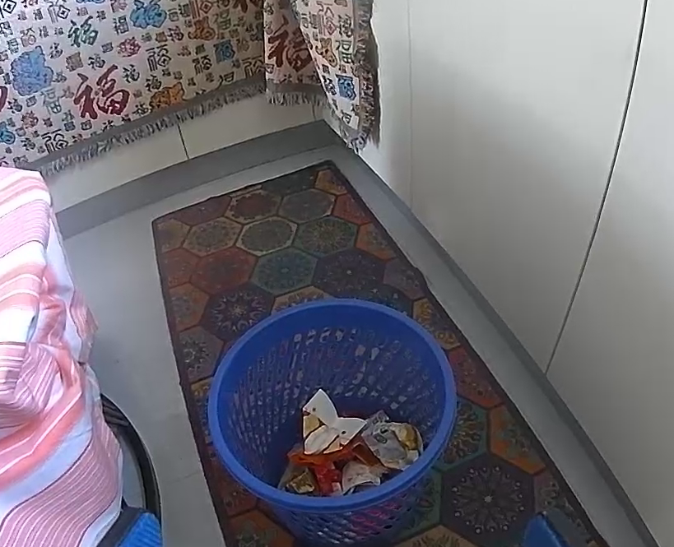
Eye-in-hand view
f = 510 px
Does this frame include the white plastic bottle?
No.
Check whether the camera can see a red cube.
No.
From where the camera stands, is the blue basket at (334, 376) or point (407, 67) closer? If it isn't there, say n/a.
The blue basket at (334, 376).
